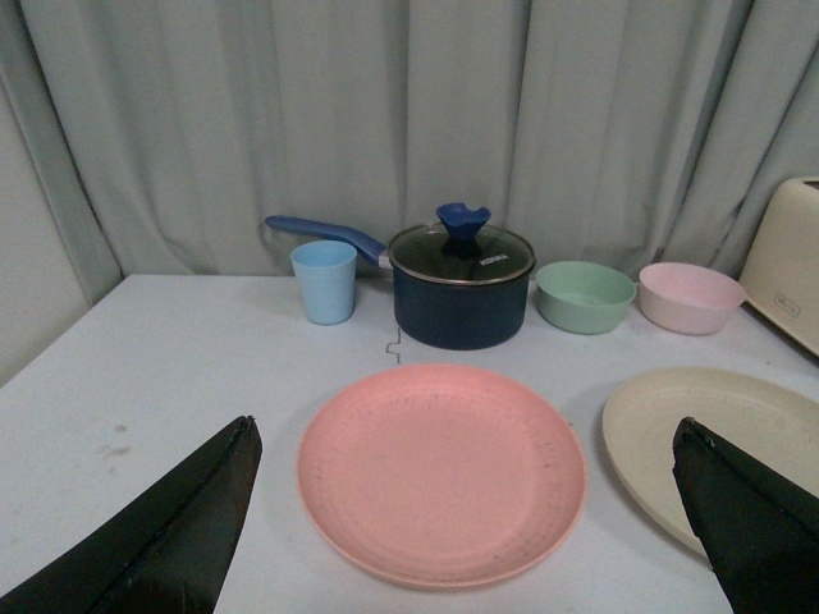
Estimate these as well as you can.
The hand-frame displacement from the fingertips to the beige plate at column 646, row 429 is 20.3cm to the right, 24.7cm down and 26.4cm forward.
Measured from the fingertips, the pink plate at column 442, row 471 is 34.9cm away.
